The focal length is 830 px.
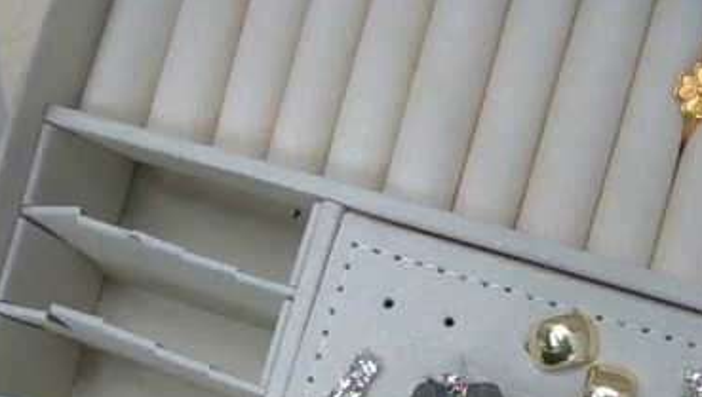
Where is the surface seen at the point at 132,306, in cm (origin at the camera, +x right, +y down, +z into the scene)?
(-5.2, 2.7, 20.5)

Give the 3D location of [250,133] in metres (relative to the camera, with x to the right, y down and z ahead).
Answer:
(-0.020, -0.013, 0.178)

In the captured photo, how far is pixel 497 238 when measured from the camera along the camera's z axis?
154 millimetres

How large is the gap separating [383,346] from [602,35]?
2.93 inches

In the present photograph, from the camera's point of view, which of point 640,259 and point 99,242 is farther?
point 99,242

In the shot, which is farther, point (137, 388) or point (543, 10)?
point (137, 388)

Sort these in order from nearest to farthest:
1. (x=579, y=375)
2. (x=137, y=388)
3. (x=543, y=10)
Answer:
(x=579, y=375)
(x=543, y=10)
(x=137, y=388)

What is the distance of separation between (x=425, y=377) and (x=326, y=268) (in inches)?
1.12

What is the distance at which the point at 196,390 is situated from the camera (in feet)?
0.649

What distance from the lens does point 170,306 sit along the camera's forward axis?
0.203 meters

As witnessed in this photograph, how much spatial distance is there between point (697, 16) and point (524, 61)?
0.034m

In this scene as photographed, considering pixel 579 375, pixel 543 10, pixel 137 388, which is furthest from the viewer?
pixel 137 388

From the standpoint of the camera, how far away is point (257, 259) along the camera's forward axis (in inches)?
7.59

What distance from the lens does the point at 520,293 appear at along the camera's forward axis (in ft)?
0.499

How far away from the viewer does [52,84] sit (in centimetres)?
18.1

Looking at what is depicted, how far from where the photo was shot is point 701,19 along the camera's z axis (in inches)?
6.22

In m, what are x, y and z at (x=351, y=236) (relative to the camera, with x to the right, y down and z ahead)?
(0.000, 0.008, 0.162)

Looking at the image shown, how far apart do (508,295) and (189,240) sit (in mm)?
85

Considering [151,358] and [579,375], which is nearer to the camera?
[579,375]

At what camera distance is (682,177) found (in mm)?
155

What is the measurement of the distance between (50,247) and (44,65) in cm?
3.8

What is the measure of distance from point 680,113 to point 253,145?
86mm

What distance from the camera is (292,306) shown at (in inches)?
6.32
